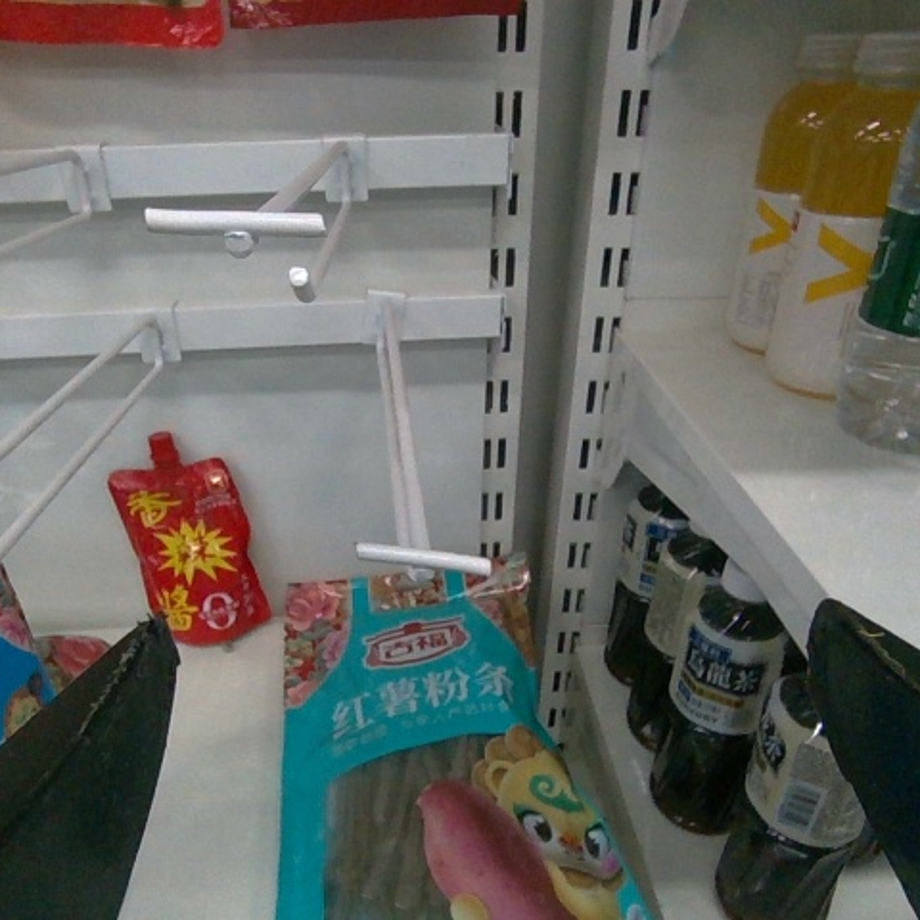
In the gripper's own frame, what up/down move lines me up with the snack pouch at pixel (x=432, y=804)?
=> 31.1 cm down
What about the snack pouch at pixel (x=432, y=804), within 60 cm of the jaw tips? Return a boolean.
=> true
